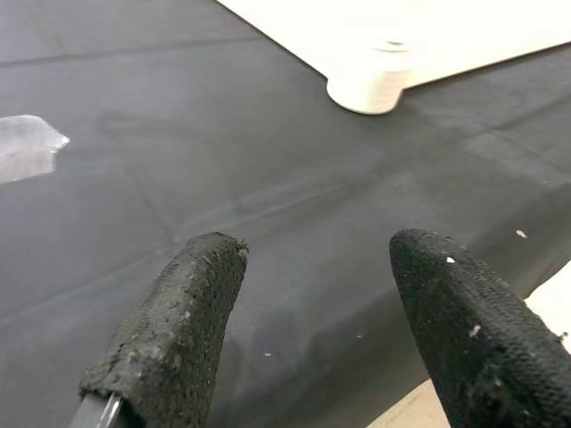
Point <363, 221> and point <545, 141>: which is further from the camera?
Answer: Point <545, 141>
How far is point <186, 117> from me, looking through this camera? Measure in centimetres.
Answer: 24.8 centimetres
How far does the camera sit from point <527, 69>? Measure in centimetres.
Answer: 39.6 centimetres
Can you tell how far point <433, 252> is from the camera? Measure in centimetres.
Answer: 8.1 centimetres
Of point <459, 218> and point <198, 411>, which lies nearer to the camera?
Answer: Point <198, 411>
